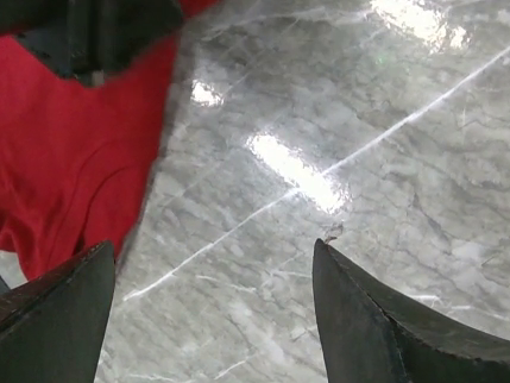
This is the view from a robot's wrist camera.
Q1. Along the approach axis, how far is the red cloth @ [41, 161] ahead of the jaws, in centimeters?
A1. 17.4 cm

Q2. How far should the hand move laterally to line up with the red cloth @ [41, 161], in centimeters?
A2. left: 14.4 cm

